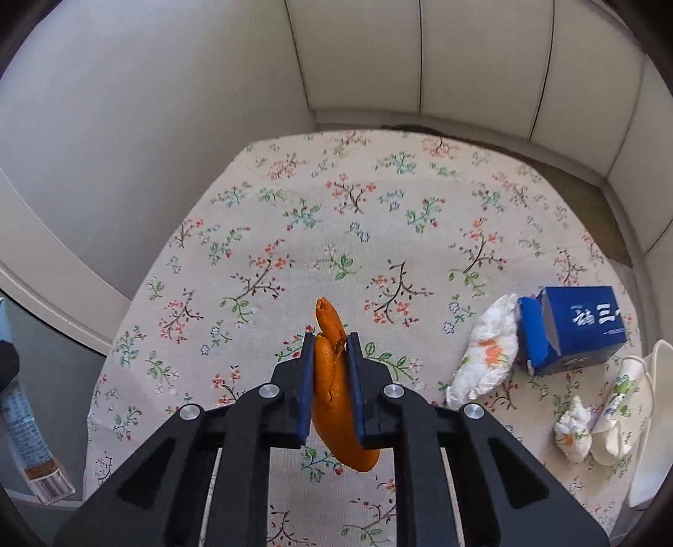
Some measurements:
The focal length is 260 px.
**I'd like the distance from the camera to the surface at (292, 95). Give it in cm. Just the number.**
67.6

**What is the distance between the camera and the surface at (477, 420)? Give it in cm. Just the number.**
5.9

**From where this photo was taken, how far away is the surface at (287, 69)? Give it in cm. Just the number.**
59.7

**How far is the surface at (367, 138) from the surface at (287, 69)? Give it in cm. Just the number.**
57.7

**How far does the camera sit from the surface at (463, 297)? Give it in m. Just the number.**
0.191

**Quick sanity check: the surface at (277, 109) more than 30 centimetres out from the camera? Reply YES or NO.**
YES

